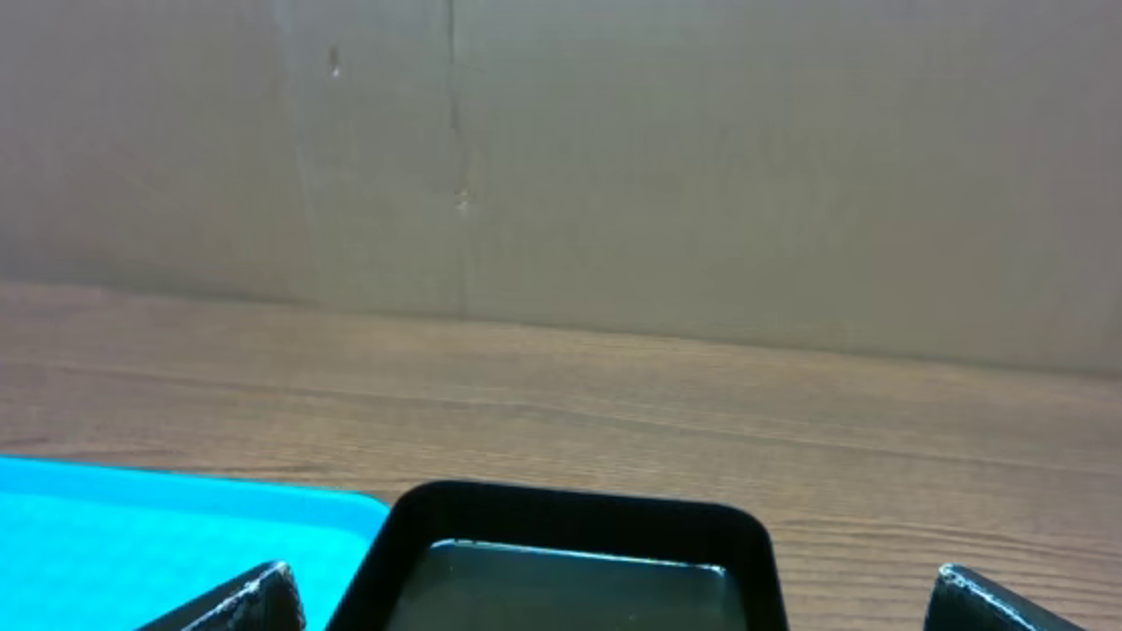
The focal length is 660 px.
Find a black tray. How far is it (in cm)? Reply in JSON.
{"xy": [545, 601], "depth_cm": 32.2}
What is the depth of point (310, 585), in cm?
32.6
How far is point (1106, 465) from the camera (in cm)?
47.8
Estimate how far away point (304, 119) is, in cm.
56.7
